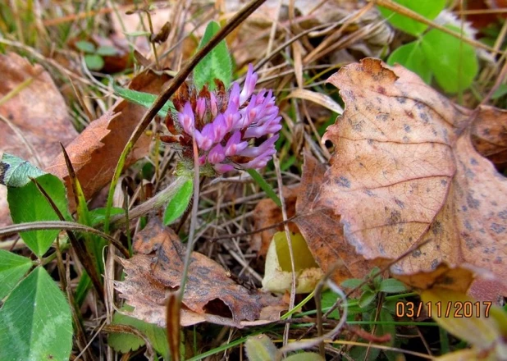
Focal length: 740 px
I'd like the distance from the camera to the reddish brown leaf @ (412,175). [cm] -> I'd say 18.7 cm.
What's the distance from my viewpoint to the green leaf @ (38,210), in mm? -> Approximately 182 mm.
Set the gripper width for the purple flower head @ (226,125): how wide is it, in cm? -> Something like 2.8 cm.
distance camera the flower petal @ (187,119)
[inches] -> Estimated at 6.9 in.
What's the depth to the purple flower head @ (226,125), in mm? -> Around 174 mm.
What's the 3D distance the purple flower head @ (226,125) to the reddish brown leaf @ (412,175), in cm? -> My estimate is 5.0 cm.
